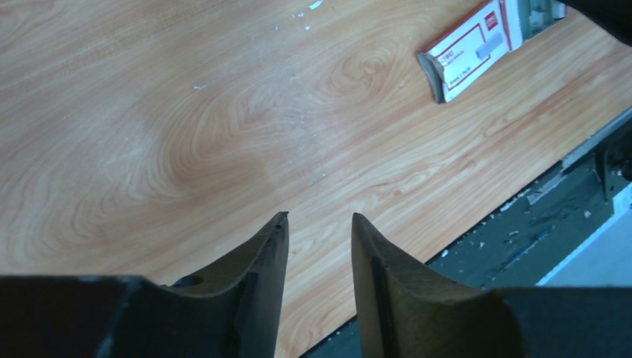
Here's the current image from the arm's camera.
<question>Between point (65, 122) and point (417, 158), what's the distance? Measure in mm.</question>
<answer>212 mm.</answer>
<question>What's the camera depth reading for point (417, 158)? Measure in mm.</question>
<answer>239 mm.</answer>
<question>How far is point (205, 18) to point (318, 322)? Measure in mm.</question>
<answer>212 mm.</answer>
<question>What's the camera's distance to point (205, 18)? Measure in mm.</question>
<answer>160 mm.</answer>
